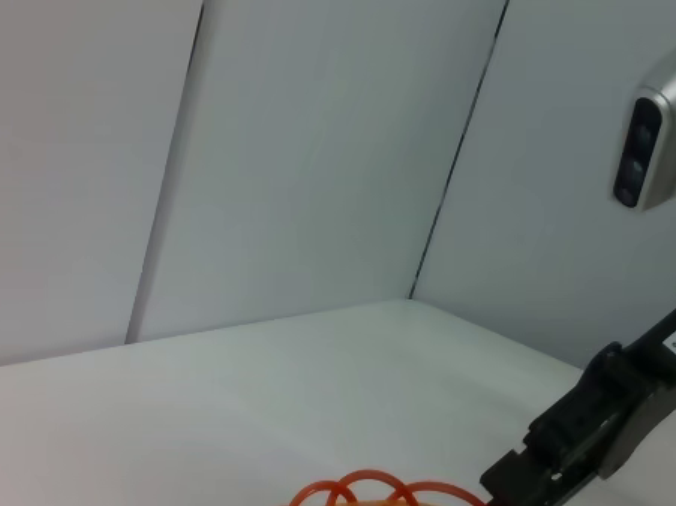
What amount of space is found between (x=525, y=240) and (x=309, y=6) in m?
0.363

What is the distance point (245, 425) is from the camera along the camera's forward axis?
0.516 meters

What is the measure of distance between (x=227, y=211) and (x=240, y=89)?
0.286ft

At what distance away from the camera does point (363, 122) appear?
2.333 feet

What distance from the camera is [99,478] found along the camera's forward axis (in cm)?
41.7

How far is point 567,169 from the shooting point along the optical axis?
33.10 inches

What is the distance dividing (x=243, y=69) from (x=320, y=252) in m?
0.207

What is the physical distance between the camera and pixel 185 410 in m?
0.514

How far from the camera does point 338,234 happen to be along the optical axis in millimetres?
750

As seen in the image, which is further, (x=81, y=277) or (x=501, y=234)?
(x=501, y=234)

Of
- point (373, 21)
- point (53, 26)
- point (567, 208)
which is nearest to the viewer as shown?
point (53, 26)

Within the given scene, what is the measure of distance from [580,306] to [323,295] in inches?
9.83

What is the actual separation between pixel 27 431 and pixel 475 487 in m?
0.247

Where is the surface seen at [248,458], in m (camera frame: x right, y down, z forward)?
(-0.047, 0.108, 0.477)

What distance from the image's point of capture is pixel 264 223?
2.159ft

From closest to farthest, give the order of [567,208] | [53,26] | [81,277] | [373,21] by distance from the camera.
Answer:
[53,26] < [81,277] < [373,21] < [567,208]

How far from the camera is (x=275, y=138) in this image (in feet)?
2.056

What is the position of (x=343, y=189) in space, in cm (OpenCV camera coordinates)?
(0.5, -5.1, 72.9)

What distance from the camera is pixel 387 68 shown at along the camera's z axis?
2.325ft

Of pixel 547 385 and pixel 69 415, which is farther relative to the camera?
pixel 547 385

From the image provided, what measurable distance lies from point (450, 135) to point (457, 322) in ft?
0.596

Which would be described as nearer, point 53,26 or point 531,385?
point 53,26

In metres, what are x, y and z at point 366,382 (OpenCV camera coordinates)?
(0.020, 0.092, 0.643)
